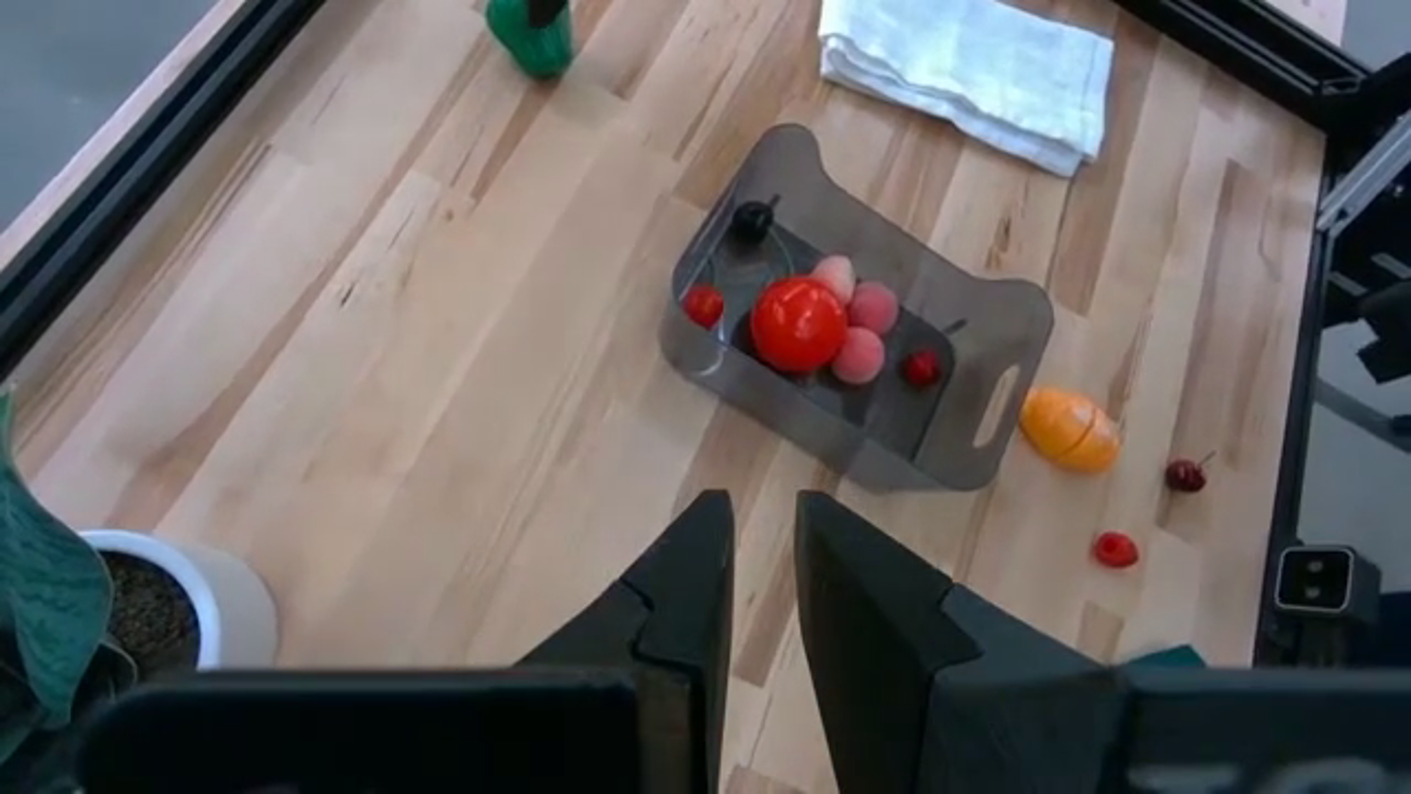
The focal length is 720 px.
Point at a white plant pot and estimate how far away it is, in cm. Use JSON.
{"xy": [228, 594], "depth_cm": 29.2}
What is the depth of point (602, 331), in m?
0.419
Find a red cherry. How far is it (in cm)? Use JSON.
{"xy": [1114, 550], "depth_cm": 45.6}
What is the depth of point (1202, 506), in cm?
49.9
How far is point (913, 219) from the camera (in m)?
0.498
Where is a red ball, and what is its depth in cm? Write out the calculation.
Pixel: (796, 318)
Edge pixels: (763, 292), (830, 359)
Apparent size = √((830 − 763)² + (359 − 292)²) = 95 px
Actual size ≈ 5.4 cm
Depth = focal length × actual size / apparent size = 720 × 5.4 / 95 = 40.9 cm
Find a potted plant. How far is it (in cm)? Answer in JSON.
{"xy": [135, 607], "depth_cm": 26.9}
